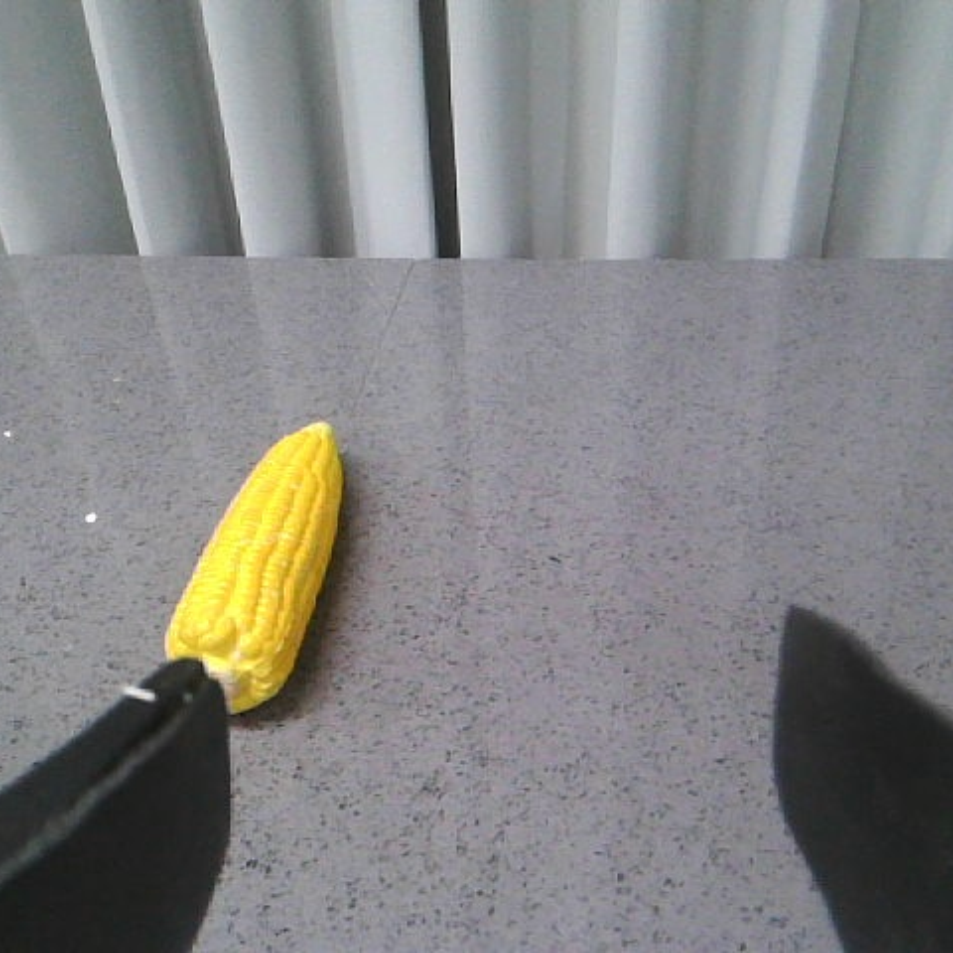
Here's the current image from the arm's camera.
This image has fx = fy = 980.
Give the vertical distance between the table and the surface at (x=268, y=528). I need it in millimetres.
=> 48 mm
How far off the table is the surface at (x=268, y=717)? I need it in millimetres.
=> 0 mm
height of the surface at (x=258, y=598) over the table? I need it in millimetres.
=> 45 mm
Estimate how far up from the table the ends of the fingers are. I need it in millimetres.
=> 196 mm
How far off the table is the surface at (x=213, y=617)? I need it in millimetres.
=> 47 mm
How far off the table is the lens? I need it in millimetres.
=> 287 mm
